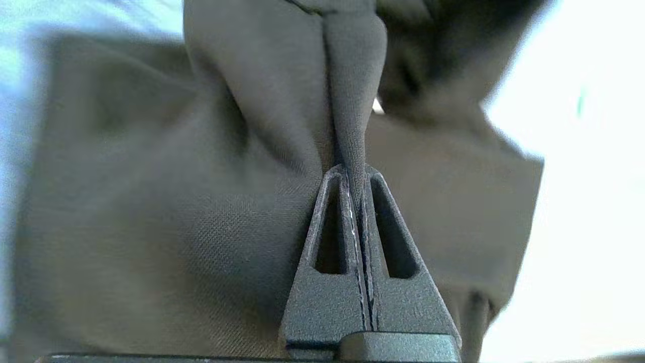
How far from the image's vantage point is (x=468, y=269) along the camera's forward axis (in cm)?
36.3

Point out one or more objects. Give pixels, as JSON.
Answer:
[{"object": "sweatshirt", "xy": [150, 226]}]
